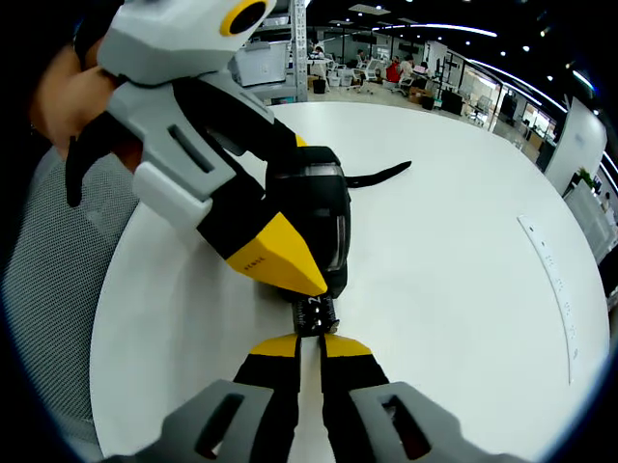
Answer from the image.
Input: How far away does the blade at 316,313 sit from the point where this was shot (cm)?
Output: Around 12.1 cm
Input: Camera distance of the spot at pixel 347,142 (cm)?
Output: Around 29.1 cm
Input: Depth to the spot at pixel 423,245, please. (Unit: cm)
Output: Around 16.9 cm
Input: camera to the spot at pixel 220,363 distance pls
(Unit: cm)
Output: Around 11.0 cm
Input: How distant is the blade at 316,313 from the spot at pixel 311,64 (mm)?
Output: Around 4482 mm
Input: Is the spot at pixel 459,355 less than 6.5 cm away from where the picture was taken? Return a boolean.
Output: False
